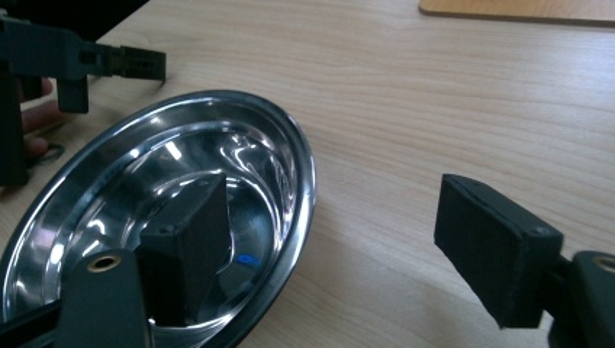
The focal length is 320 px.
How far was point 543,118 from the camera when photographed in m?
0.159

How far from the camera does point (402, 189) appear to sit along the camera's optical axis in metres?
0.156

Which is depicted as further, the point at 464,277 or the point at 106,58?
the point at 106,58

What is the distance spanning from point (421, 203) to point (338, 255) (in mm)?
46

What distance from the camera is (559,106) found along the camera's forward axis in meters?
0.161

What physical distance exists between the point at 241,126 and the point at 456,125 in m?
0.115

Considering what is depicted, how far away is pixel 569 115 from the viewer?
157 mm

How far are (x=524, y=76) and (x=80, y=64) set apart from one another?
0.889 feet

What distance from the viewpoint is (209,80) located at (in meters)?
0.255

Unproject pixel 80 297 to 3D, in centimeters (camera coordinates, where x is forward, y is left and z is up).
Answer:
(5.5, 4.0, -2.2)

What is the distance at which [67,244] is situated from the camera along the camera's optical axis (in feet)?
0.530

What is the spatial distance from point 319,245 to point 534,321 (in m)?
0.091

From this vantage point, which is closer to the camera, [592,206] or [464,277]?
[464,277]

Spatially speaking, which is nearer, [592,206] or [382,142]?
[592,206]

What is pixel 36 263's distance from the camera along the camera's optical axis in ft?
0.472

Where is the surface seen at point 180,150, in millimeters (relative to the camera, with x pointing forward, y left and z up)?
(179, 72, 13)

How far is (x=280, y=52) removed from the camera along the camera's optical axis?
25.3cm

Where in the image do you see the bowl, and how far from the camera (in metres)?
[109, 189], 0.175 metres
